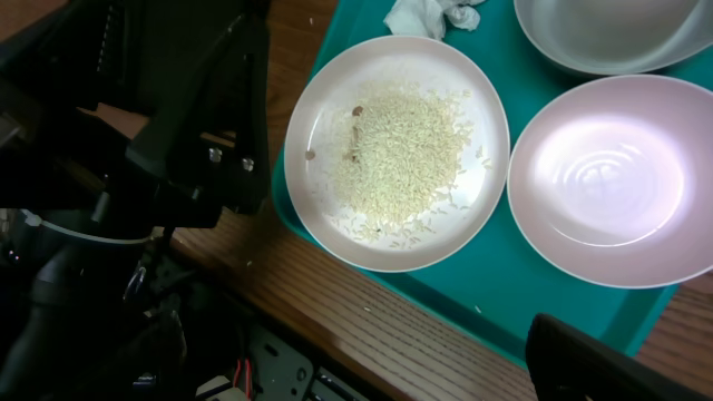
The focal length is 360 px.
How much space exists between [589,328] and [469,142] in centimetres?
15.4

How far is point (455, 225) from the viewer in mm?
279

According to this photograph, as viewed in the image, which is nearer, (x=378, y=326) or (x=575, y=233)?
(x=575, y=233)

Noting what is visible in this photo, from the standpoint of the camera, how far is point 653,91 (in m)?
0.20

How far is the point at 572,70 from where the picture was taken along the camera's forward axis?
0.21m

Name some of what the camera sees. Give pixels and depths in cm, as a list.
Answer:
- pink bowl (606,177): 24.1 cm
- pink plate (318,195): 32.8 cm

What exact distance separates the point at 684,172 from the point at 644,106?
0.05 metres

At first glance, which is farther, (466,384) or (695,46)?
(466,384)

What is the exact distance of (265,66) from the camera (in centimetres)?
16.8

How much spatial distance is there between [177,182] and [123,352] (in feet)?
0.25

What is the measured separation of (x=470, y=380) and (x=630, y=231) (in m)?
0.16

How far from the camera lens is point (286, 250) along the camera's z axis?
1.151ft

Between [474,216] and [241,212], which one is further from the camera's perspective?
[474,216]

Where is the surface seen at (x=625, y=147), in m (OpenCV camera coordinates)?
(0.180, -0.034, 0.236)

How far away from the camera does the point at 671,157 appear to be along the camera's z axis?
22.6 cm

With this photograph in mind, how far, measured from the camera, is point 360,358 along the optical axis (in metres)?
0.32

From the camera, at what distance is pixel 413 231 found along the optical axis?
11.52 inches

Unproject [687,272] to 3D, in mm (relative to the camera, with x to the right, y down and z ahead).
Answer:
(178, 39, 190)
